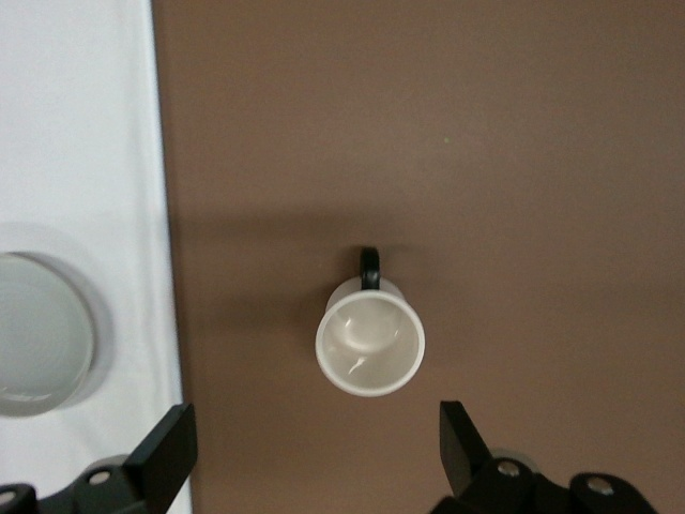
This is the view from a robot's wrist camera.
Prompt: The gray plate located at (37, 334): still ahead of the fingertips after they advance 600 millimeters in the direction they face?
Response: no

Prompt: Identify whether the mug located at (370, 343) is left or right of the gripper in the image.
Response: right

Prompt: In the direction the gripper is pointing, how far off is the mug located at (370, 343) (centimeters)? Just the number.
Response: 27.1

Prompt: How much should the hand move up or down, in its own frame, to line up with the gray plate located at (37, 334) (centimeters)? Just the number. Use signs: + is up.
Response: -5.6

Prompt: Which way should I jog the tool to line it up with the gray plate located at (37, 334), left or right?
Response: left

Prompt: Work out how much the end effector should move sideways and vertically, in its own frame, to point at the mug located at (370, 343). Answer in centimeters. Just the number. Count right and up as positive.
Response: 4.1, -6.2

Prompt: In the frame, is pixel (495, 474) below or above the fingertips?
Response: below

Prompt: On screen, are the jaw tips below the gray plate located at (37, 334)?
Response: yes

